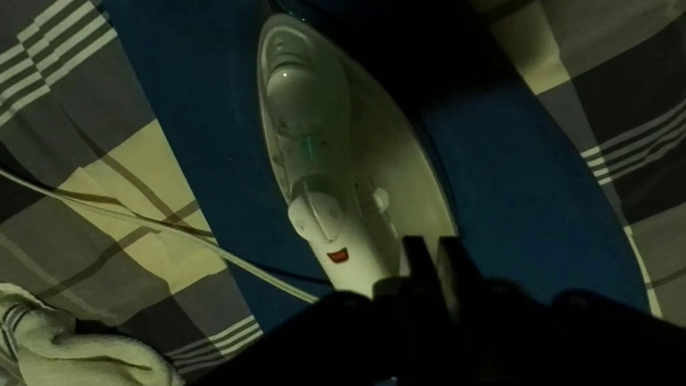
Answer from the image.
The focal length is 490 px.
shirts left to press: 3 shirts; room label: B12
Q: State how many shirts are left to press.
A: 3 shirts
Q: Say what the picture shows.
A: A dim view from above shows a pale clothes iron on a blue board lying over checked fabric, with a pale cord, a bunched light cloth and a dark gripper at the bottom.
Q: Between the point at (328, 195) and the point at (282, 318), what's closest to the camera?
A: The point at (328, 195).
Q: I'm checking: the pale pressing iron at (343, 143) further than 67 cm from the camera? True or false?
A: False.
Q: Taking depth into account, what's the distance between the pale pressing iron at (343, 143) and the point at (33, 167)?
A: Around 28.7 cm.
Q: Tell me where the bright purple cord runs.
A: The cord is pale rather than bright purple, and it runs from the left edge toward the bottom middle.
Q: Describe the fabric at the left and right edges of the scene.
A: It is a plaid fabric with dark, grey and pale yellowish checks and white stripes.
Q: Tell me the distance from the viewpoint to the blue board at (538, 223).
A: Around 39.9 cm.
